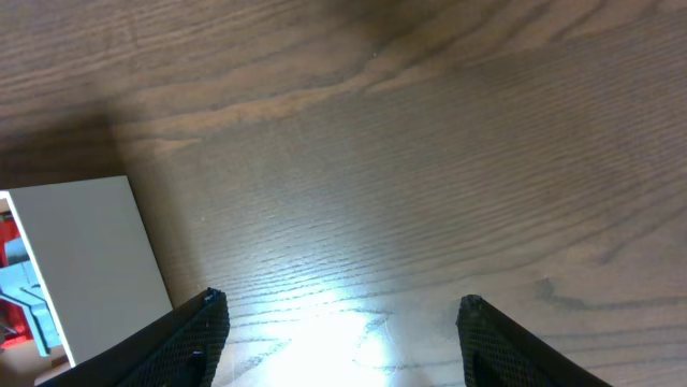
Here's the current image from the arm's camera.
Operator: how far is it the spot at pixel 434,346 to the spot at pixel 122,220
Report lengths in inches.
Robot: About 10.7 in, straight-line.
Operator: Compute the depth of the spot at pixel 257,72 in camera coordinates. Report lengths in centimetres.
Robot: It's 27.3 cm away.
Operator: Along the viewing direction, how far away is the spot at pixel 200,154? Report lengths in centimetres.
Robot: The camera is 28.3 cm from the spot at pixel 200,154.
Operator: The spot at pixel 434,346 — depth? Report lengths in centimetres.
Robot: Estimated at 29.3 cm.
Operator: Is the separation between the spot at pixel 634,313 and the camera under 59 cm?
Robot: Yes.
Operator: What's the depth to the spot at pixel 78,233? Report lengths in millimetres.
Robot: About 222 mm from the camera.
